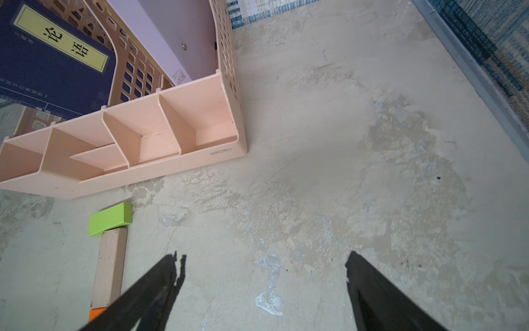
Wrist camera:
What's the distance from the claw tips to the green block in inches? Answer in JSON.
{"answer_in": 11.3}
